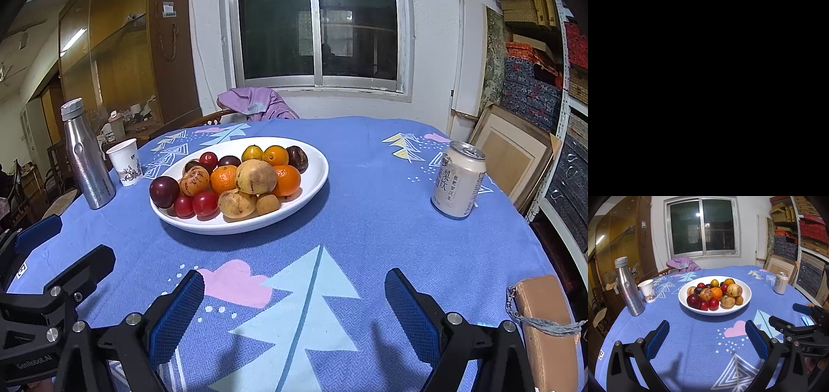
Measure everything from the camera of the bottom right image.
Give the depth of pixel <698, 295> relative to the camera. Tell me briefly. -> 25.3 centimetres, roughly.
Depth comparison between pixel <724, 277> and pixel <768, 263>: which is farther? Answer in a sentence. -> Pixel <768, 263> is further away.
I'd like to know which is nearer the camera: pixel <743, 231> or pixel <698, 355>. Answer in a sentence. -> Pixel <698, 355> is closer to the camera.
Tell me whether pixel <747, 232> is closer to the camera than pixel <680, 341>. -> No
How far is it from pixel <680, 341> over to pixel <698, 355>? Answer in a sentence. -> My estimate is 5.9 centimetres.
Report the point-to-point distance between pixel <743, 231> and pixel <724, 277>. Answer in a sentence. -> It comes to 128.0 centimetres.
